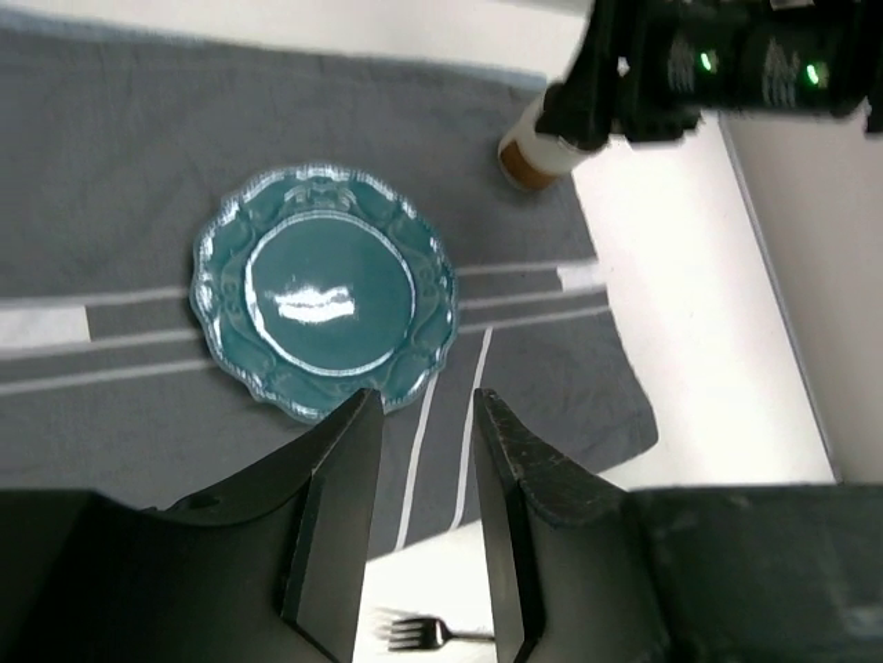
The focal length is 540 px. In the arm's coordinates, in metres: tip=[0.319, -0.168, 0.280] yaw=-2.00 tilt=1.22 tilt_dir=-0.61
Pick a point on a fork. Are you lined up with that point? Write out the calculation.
Fork: at (415, 634)
Going straight down, the gripper lands at: (268, 461)
Offset right in the image: about 0.118 m
Offset up in the image: about -0.124 m
Image right, in the arm's axes = (cos(yaw), sin(yaw)) = (cos(-2.00), sin(-2.00)) = (-0.416, -0.909)
Image up, in the arm's axes = (-sin(yaw), cos(yaw)) = (0.909, -0.416)
Move = offset right * image right + offset up * image up = 0.118 * (-0.416, -0.909) + (-0.124) * (0.909, -0.416) = (-0.162, -0.056) m
Goal = tip + move = (0.319, -0.168) + (-0.162, -0.056) = (0.157, -0.224) m
Length of the move = sqrt((-0.162)^2 + (-0.056)^2) = 0.171 m
Lined up (within 0.02 m)? 0.171 >= 0.02, so no
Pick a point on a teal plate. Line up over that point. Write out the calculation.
Teal plate: at (323, 290)
Going straight down, the gripper lands at: (268, 461)
Offset right in the image: about 0.030 m
Offset up in the image: about 0.130 m
Image right, in the arm's axes = (cos(yaw), sin(yaw)) = (cos(-2.00), sin(-2.00)) = (-0.416, -0.909)
Image up, in the arm's axes = (-sin(yaw), cos(yaw)) = (0.909, -0.416)
Move = offset right * image right + offset up * image up = 0.030 * (-0.416, -0.909) + 0.130 * (0.909, -0.416) = (0.106, -0.081) m
Goal = tip + move = (0.319, -0.168) + (0.106, -0.081) = (0.425, -0.249) m
Length of the move = sqrt(0.106^2 + (-0.081)^2) = 0.133 m
Lined up already (within 0.02 m)? 0.133 >= 0.02, so no
